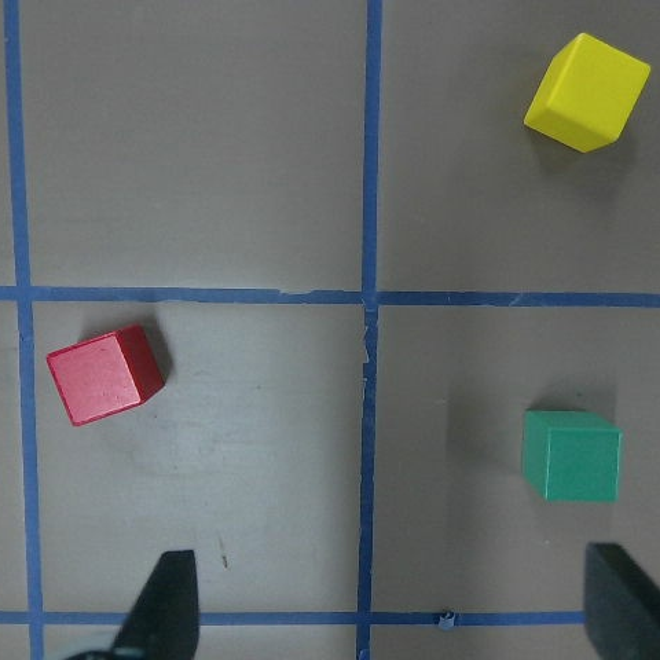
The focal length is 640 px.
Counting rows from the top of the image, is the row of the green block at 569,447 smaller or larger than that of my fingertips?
smaller
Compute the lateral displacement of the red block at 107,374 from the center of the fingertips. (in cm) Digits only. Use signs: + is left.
15.8
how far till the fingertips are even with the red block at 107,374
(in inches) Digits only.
9.5
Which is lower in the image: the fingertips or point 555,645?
point 555,645
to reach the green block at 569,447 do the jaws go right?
yes
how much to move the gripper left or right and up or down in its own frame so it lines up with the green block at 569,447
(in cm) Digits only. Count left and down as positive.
-13.7, 4.5
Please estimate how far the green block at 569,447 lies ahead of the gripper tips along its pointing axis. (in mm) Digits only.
250
